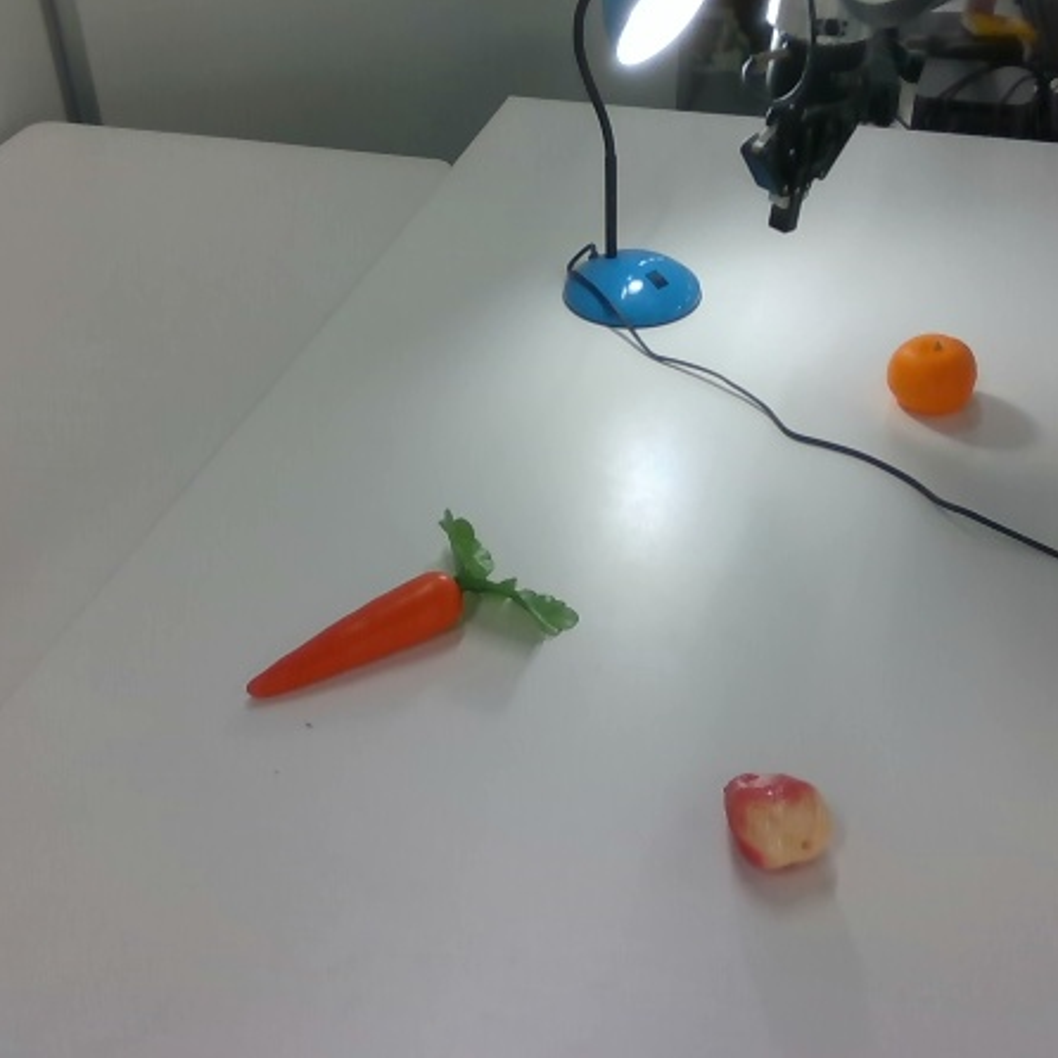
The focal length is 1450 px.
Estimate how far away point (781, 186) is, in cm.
123.5
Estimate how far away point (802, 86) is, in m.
1.17
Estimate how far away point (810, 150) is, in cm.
123.9
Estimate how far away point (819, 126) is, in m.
1.23
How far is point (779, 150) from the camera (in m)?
1.22
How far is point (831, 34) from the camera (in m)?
1.13
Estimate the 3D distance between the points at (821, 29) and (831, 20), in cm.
1.0
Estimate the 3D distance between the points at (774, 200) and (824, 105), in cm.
10.7
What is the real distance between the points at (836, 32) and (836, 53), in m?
0.03
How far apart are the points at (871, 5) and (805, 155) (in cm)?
22.5
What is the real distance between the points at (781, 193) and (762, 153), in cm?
5.3
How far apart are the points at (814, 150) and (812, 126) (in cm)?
2.2
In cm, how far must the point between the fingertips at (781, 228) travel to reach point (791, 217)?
2.1
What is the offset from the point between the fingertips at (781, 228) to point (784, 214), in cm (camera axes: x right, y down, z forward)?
-0.2, -0.9, -2.1
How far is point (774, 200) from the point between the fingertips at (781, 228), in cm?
3.4
